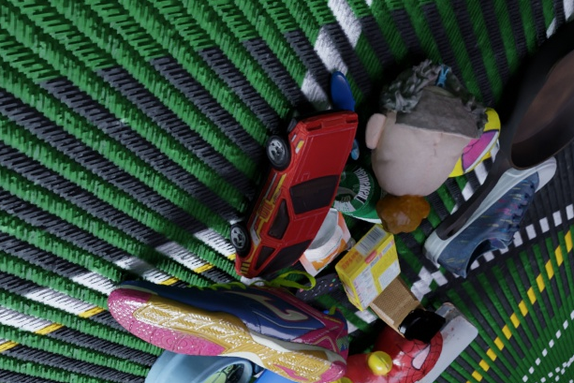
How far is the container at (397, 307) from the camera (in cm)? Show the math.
Opposite edges: (410, 289), (380, 319)
Actual span across the view ≈ 5.9 cm
Apparent span = √((410 − 380)² + (319 − 289)²) = 42 px
Focal length ≈ 860 px
Distance = focal length × actual span ÷ apparent span = 860 × 5.9 ÷ 42 = 120.8 cm
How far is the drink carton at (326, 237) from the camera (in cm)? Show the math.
Opposite edges: (342, 215), (307, 272)
Actual span across the view ≈ 7.6 cm
Apparent span = √((342 − 307)² + (272 − 215)²) = 67 px
Distance = focal length × actual span ÷ apparent span = 860 × 7.6 ÷ 67 = 97.6 cm
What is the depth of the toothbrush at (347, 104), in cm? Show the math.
Opposite edges: (332, 72), (358, 157)
Actual span across the view ≈ 8.4 cm
Apparent span = √((358 − 332)² + (157 − 72)²) = 89 px
Distance = focal length × actual span ÷ apparent span = 860 × 8.4 ÷ 89 = 81.2 cm
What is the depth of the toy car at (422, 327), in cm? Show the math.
Opposite edges: (434, 311), (408, 340)
Actual span across the view ≈ 5.2 cm
Apparent span = √((434 − 408)² + (340 − 311)²) = 39 px
Distance = focal length × actual span ÷ apparent span = 860 × 5.2 ÷ 39 = 114.7 cm
